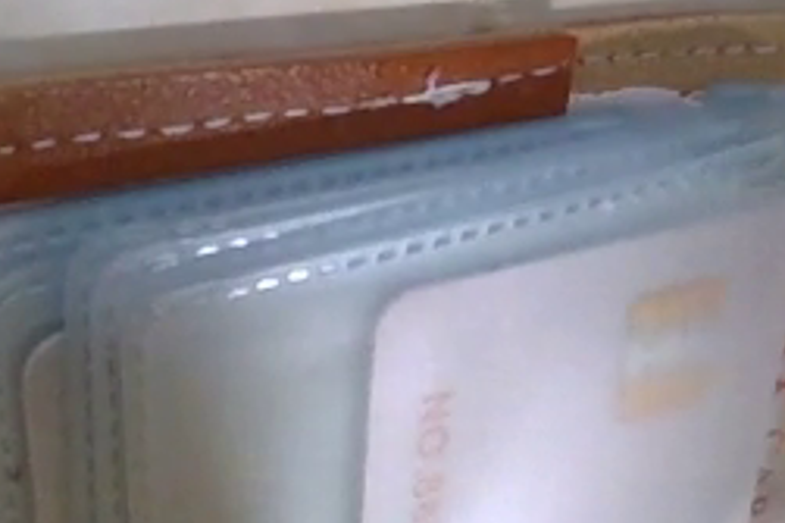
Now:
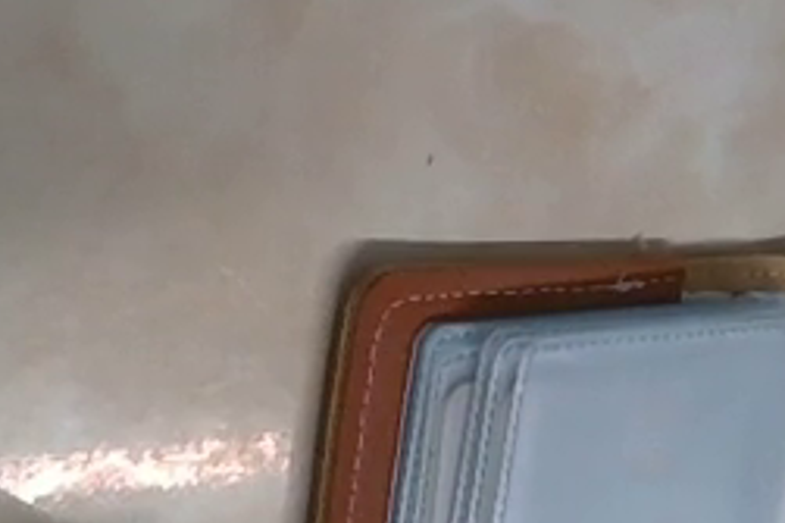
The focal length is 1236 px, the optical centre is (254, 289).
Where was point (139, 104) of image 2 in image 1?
out of view
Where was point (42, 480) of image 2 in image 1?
out of view
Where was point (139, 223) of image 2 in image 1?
out of view
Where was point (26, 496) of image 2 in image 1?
out of view
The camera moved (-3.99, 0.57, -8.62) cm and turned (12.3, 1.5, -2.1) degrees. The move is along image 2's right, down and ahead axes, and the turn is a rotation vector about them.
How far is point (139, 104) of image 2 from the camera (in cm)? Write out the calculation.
In image 1: out of view, so can't triangulate
Estimated depth: about 13.3 cm
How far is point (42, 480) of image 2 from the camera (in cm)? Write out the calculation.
In image 1: out of view, so can't triangulate
Estimated depth: about 14.2 cm
